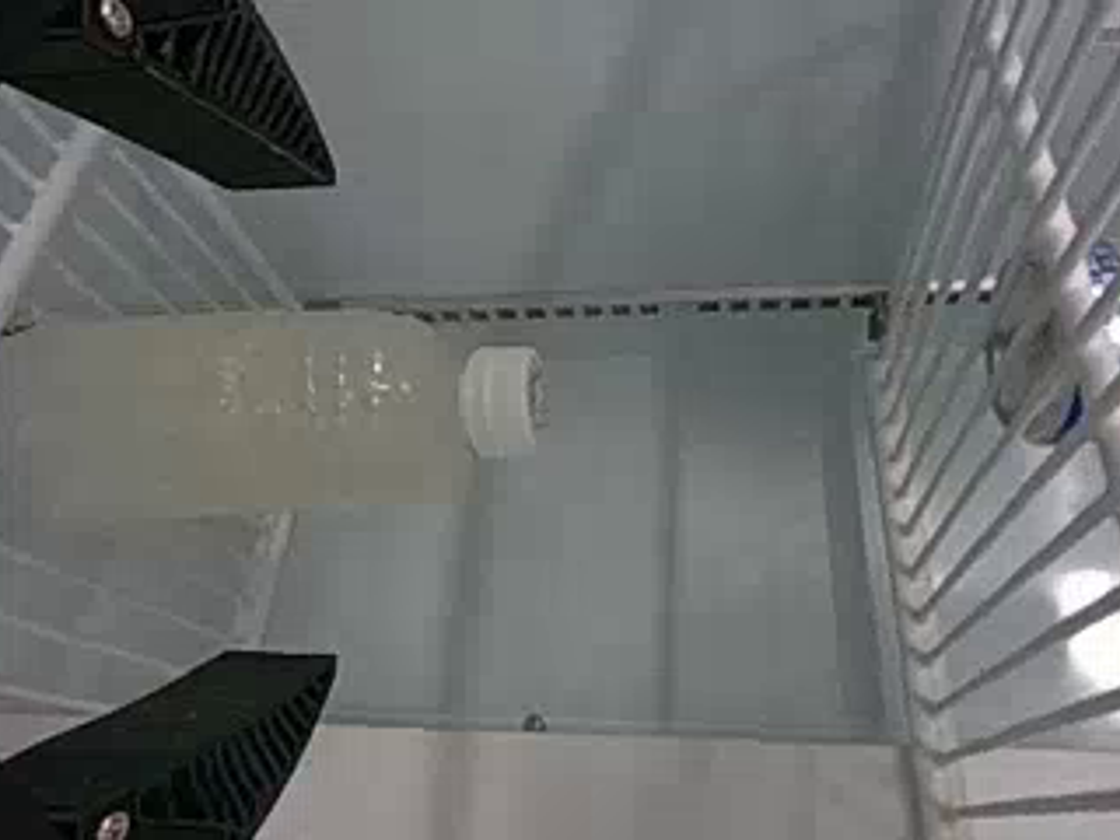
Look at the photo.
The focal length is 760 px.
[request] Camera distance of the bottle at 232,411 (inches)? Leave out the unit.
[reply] 7.8
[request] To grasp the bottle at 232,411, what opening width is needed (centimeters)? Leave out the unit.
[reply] 5.4
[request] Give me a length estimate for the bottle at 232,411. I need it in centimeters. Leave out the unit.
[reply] 14.5
